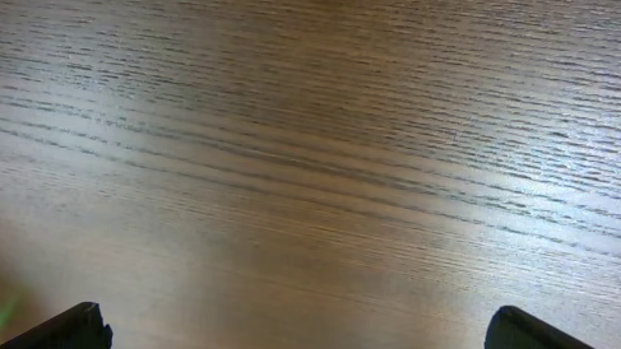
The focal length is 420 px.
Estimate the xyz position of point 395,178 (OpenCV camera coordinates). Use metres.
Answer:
(0.034, 0.002, 0.165)

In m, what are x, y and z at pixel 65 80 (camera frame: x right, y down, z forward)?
(-0.101, -0.039, 0.166)

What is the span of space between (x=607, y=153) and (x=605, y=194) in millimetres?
19

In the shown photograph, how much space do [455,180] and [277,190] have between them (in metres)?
0.074

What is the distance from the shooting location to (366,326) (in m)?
0.241

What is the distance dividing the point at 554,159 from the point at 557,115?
1.8 cm

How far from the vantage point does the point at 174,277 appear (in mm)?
249

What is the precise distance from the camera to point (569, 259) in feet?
0.574

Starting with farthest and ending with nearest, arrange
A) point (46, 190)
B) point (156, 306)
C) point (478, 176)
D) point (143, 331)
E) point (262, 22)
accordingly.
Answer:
point (143, 331) → point (156, 306) → point (46, 190) → point (478, 176) → point (262, 22)

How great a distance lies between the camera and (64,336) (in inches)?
3.03

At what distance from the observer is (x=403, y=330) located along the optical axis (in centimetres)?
23.5

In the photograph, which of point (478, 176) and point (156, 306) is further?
point (156, 306)

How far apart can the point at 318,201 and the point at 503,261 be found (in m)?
0.085

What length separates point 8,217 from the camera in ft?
0.801

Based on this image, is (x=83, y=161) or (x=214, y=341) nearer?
(x=83, y=161)

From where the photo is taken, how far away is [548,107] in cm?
13.5

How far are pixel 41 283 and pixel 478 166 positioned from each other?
12.04 inches

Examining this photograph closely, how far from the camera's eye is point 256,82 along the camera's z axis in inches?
5.88

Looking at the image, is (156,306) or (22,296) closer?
(156,306)

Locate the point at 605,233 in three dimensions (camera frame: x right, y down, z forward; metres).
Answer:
(0.114, 0.023, 0.163)

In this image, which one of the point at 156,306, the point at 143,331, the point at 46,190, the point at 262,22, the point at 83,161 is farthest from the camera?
the point at 143,331

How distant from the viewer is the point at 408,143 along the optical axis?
0.504 ft

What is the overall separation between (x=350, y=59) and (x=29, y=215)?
215 mm
